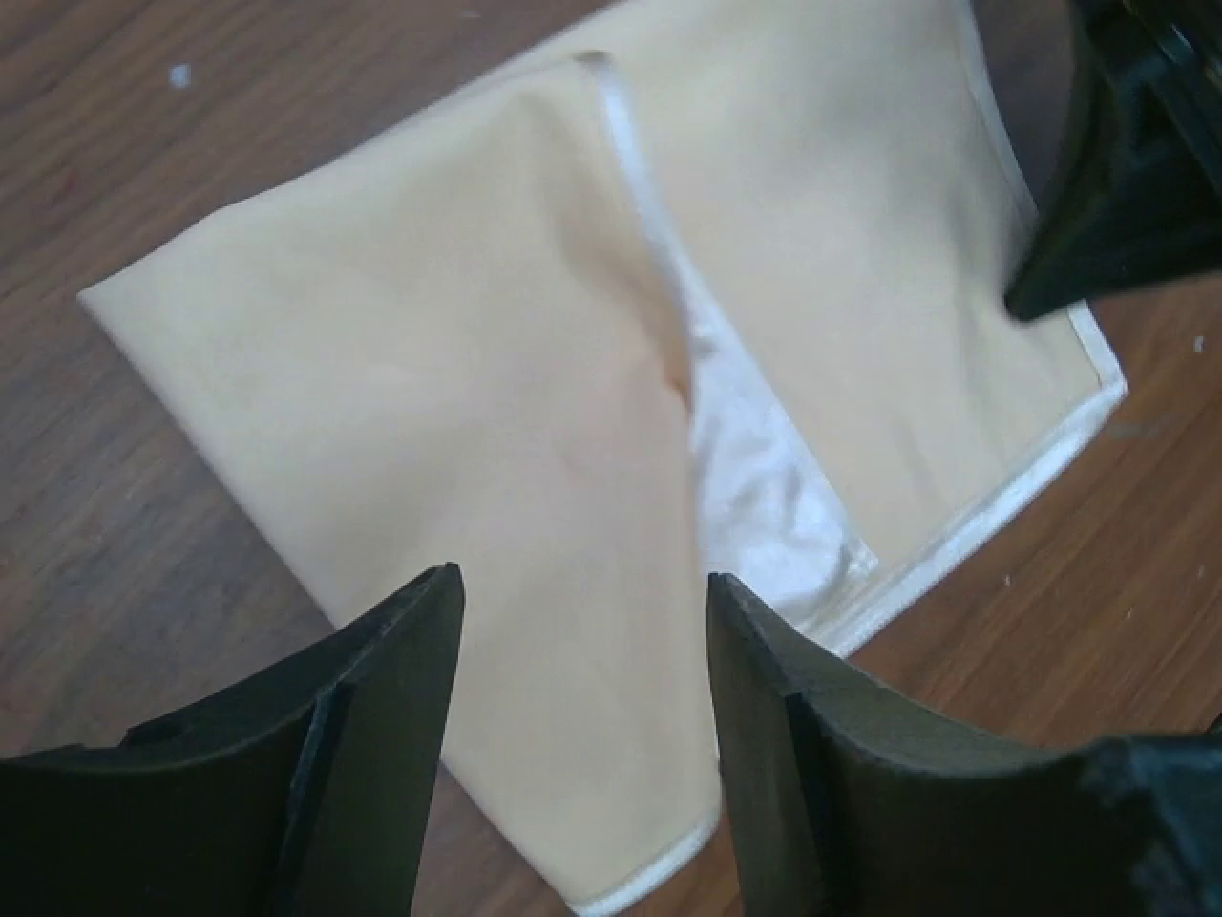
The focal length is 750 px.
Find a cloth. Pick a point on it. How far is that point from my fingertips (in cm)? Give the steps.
Where the fingertips would meet: at (582, 588), depth ≈ 14.8 cm
Cloth: at (638, 319), depth ≈ 26.1 cm
Forward = object depth - fingertip depth = 26.1 - 14.8 = 11.3 cm
Right of the fingertips ≈ 1.3 cm
Down from the fingertips ≈ -7.5 cm
Straight-line distance = √(forward² + right² + down²) = √(11.3² + 1.3² + (-7.5)²) = 13.6 cm
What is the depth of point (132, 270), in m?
0.210
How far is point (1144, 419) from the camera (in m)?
0.343
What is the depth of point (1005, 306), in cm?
31.0
